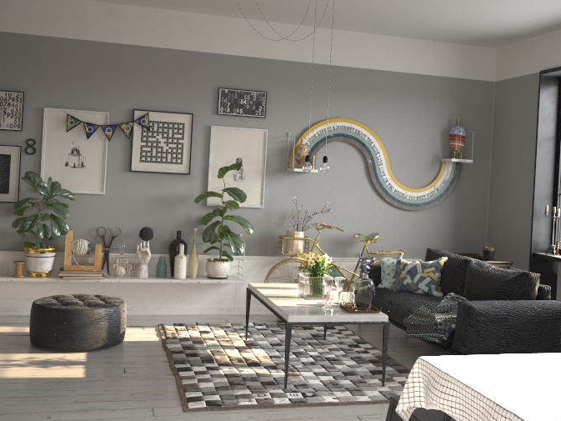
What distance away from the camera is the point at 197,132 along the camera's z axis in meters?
7.42

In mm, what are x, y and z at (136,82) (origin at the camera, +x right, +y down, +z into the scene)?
(-1398, -1245, 7259)

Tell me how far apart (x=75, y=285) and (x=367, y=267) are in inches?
130

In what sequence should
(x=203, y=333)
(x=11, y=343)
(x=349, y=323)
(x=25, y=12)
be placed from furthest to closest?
(x=25, y=12) > (x=203, y=333) > (x=11, y=343) > (x=349, y=323)

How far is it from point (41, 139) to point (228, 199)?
1.86 metres

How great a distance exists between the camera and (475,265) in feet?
20.7

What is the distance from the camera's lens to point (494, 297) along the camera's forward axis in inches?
228

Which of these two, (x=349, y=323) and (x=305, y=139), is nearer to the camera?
(x=349, y=323)

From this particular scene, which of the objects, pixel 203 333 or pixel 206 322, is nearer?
pixel 203 333

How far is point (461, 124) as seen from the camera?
26.5ft

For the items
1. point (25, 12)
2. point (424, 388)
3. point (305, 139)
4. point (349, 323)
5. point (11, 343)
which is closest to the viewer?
point (424, 388)

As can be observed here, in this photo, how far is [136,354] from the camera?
5807mm

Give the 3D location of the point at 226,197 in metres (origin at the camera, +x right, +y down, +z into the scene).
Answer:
(-0.54, -0.13, 7.50)

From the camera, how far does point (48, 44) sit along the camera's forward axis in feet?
23.2

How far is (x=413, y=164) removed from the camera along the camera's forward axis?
26.1 feet

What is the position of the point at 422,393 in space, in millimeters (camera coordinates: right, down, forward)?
(526, 679, 2733)

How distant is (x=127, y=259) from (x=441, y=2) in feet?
12.4

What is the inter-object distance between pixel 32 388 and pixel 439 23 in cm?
481

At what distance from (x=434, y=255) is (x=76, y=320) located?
332cm

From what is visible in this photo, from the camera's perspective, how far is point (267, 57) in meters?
7.53

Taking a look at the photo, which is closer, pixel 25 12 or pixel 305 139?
pixel 25 12

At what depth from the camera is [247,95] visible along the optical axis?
7.49m

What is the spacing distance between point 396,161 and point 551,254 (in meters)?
1.89
